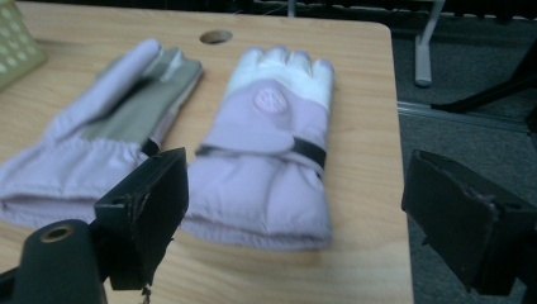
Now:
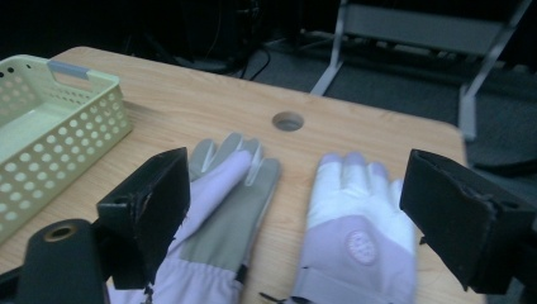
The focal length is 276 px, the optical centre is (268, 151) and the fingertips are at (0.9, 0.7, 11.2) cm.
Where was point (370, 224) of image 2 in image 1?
[282, 86]
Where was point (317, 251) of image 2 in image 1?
[227, 113]
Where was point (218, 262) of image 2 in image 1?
[121, 138]
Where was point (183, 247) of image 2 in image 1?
[84, 130]
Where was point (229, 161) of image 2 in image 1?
[135, 50]
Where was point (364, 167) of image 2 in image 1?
[284, 51]
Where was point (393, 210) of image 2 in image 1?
[309, 77]
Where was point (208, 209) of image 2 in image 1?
[111, 94]
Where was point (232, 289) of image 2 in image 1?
[135, 158]
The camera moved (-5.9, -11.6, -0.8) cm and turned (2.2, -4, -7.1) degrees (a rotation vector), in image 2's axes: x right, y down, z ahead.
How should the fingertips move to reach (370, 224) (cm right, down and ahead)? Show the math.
Match in image 1: (282, 86)
Lens distortion: small
Without the rotation = (282, 86) rotated by (-2.2, 4, 7.1) degrees = (308, 100)
Disparity in y = 100 − 224 = -124 px
Pixels from centre = 100 − 151 = -51 px
Depth = (focal length × move down − pixels from centre × move ahead) / disparity = (276 × (-11.6) − (-51) × (-0.8)) / (-124) = (-3201.6 − 40.8) / (-124) = -3242.4 / (-124) = 26.1 cm
Right of the camera = (x − centre x) × depth / focal length = (370 − 268) × 26.1 / 276 = 9.6 cm
Down from the camera = (y − centre y) × depth / focal length = (224 − 151) × 26.1 / 276 = 6.9 cm
Offset = (right, down, depth) − fingertips = (9.6, 6.9, 26.1) − (0.9, 0.7, 11.2) = (8.7, 6.2, 14.9) cm
Is that point where the fingertips would close? no
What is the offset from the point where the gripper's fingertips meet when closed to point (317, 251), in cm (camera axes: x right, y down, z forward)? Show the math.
Match in image 1: (227, 113)
Lens distortion: small
Without the rotation = (227, 113) rotated by (-2.2, 4, 7.1) degrees = (251, 120)
Disparity in y = 120 − 251 = -131 px
Pixels from centre = 120 − 151 = -31 px
Depth = (focal length × move down − pixels from centre × move ahead) / disparity = (276 × (-11.6) − (-31) × (-0.8)) / (-131) = (-3201.6 − 24.8) / (-131) = -3226.4 / (-131) = 24.6 cm
Right of the camera = (x − centre x) × depth / focal length = (317 − 268) × 24.6 / 276 = 4.4 cm
Down from the camera = (y − centre y) × depth / focal length = (251 − 151) × 24.6 / 276 = 8.9 cm
Offset = (right, down, depth) − fingertips = (4.4, 8.9, 24.6) − (0.9, 0.7, 11.2) = (3.5, 8.2, 13.4) cm
Is that point where the fingertips would close? no
